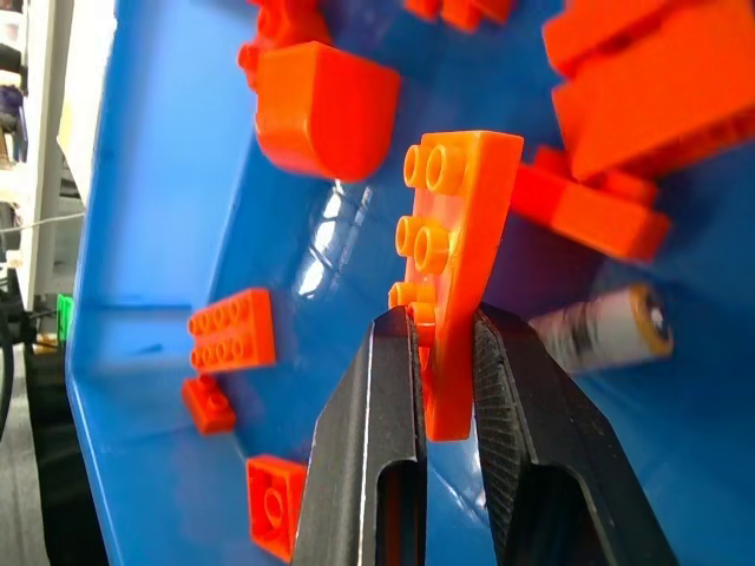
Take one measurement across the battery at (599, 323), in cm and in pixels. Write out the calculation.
Actual span ≈ 1.4 cm
Endpoints: (591, 300), (614, 367)
Span in pixels = sqrt((614 - 591)^2 + (367 - 300)^2) = 71 px
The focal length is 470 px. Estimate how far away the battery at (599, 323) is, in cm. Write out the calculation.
Distance from the camera = focal length * actual span / span in pixels = 470 * 1.4 / 71 = 9.3 cm
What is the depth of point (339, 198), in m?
0.17
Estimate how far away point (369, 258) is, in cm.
15.9
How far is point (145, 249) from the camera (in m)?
0.21
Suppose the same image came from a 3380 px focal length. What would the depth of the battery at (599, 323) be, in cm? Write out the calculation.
Distance from the camera = focal length * actual span / span in pixels = 3380 * 1.4 / 71 = 66.6 cm
